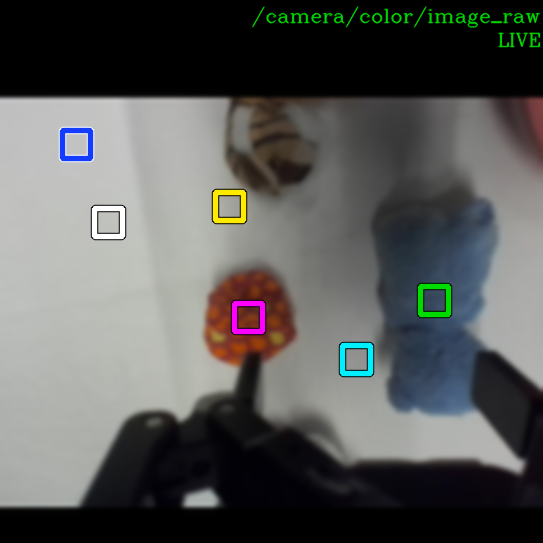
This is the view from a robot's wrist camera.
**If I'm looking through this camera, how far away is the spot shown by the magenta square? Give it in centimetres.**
Depth: 28.7 cm.

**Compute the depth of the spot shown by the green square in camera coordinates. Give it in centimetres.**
Its depth is about 25.2 cm.

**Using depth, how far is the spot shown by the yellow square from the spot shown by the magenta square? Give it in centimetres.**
I'd say 8.5 cm.

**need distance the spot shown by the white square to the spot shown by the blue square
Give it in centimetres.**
I get 5.8 cm.

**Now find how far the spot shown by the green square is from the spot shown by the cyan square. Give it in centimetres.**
Around 10.0 cm.

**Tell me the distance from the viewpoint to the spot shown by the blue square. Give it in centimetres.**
Looks like 30.6 cm.

